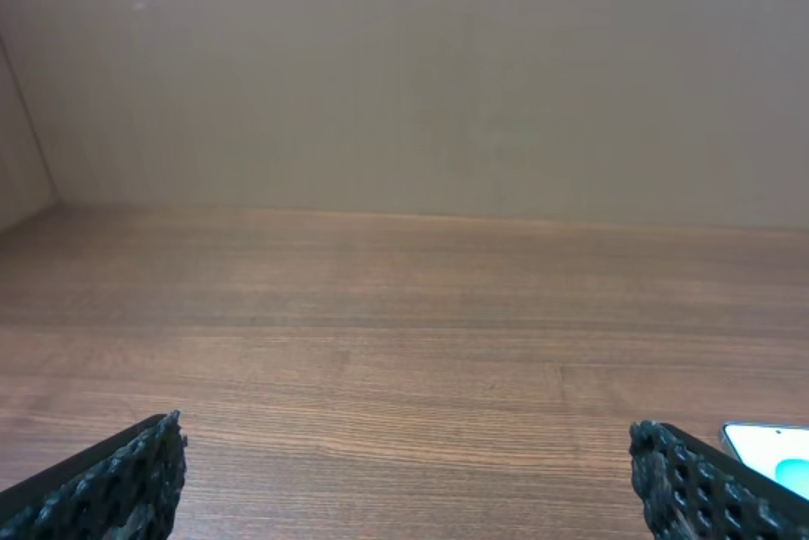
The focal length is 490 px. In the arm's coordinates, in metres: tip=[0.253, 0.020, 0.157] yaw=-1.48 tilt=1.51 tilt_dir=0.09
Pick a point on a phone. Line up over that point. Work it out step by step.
Phone: pixel (796, 455)
Spot straight below the gripper: below the picture
Error right in the picture ≈ 0.234 m
Error up in the picture ≈ 0.135 m
Picture right, in the arm's axes = (cos(yaw), sin(yaw)) = (cos(-1.48), sin(-1.48)) = (0.091, -0.996)
Picture up, in the arm's axes = (-sin(yaw), cos(yaw)) = (0.996, 0.091)
Move = error right · picture right + error up · picture up = 0.234 · (0.091, -0.996) + 0.135 · (0.996, 0.091) = (0.156, -0.221) m
New position = tip + move = (0.253, 0.020) + (0.156, -0.221) = (0.409, -0.201) m
Length of the move = √(0.156² + (-0.221)²) = 0.271 m
Already lined up (within 0.02 m)? 0.271 ≥ 0.02, so no
